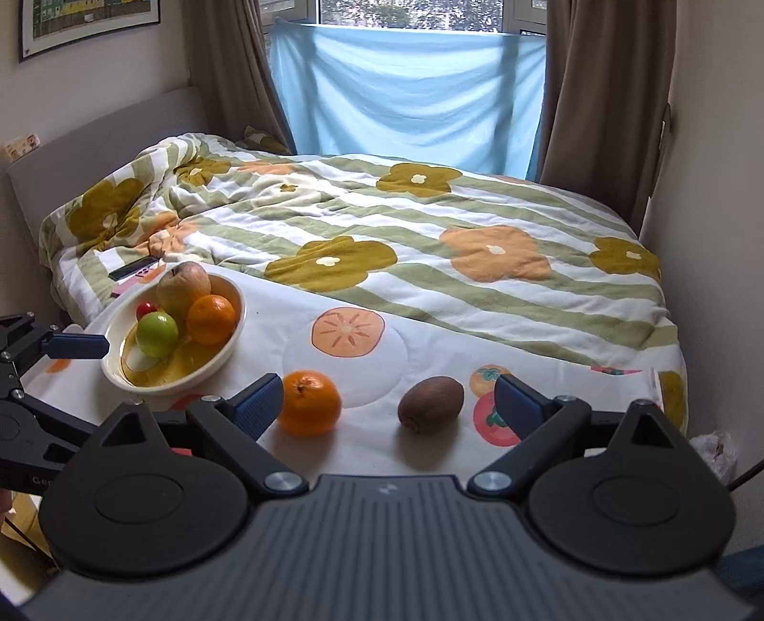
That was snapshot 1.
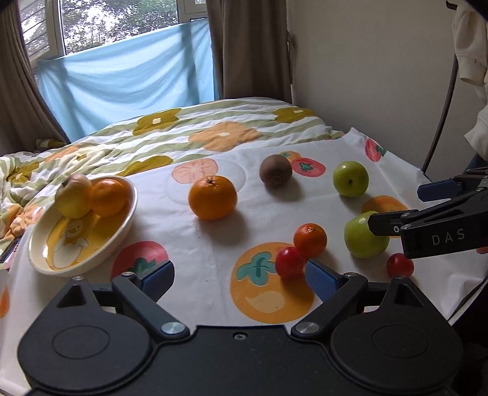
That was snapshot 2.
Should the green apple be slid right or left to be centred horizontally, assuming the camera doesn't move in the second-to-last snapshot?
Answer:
right
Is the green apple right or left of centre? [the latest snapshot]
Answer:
right
